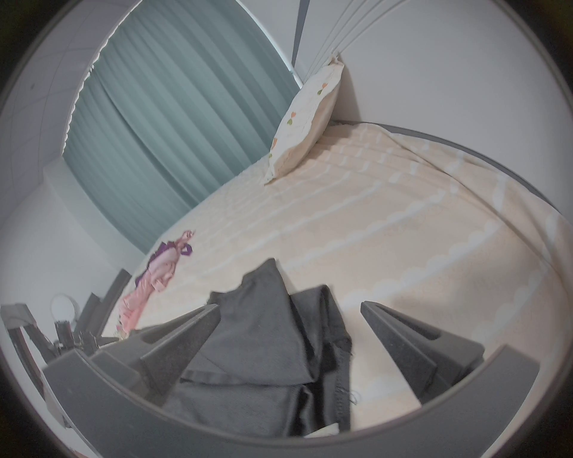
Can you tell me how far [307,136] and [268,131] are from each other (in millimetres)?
1031

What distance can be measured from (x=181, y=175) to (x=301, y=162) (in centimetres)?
149.5

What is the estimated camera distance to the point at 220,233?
0.423m

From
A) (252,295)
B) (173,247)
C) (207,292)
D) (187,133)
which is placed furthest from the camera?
(187,133)

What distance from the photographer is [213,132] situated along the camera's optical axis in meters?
1.176

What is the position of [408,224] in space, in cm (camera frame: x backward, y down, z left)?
(-15.3, -0.5, -14.5)

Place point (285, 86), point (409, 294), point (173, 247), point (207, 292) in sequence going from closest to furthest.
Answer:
1. point (409, 294)
2. point (207, 292)
3. point (173, 247)
4. point (285, 86)

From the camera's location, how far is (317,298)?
0.455 feet

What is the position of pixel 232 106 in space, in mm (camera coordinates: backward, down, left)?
(-1062, -1046, 452)

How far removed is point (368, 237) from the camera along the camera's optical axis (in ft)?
0.570

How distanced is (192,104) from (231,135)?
48.0 centimetres

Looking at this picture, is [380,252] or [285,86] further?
[285,86]

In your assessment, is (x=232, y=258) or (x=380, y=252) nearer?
(x=380, y=252)

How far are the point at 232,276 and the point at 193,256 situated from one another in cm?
26.1

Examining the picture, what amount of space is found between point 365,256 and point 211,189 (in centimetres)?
164.0

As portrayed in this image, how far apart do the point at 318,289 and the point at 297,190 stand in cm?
25.7

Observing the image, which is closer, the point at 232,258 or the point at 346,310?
the point at 346,310

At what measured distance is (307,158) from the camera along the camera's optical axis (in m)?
0.473

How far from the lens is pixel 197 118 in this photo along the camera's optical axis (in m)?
1.086

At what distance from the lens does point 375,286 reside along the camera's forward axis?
0.131 meters

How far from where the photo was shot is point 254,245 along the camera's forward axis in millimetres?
286

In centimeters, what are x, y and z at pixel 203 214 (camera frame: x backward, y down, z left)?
(-79.4, -7.8, 45.8)

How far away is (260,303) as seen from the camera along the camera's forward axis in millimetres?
176
